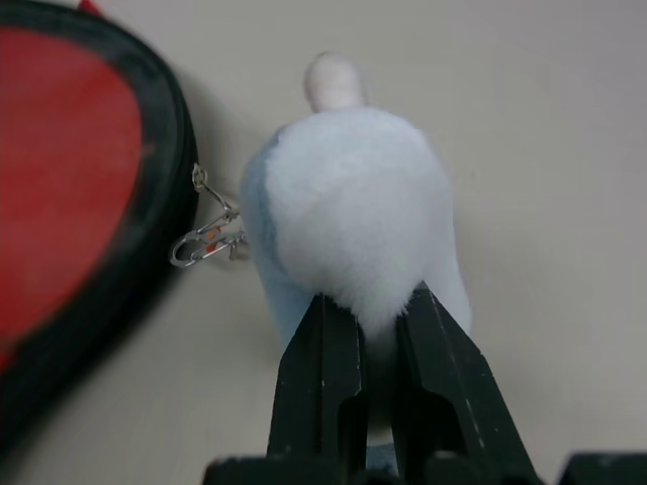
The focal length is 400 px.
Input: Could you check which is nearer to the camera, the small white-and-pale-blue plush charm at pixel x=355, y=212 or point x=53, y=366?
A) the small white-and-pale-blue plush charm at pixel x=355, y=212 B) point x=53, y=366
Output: A
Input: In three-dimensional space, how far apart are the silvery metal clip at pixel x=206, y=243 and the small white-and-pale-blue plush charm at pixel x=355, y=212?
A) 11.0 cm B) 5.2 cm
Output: A
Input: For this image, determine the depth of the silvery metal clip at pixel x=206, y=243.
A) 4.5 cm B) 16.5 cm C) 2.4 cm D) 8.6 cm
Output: B
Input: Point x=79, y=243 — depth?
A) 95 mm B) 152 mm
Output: B
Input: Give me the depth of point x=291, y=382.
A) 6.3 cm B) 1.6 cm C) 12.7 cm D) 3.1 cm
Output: A
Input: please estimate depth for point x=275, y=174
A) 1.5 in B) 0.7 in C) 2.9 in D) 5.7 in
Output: C
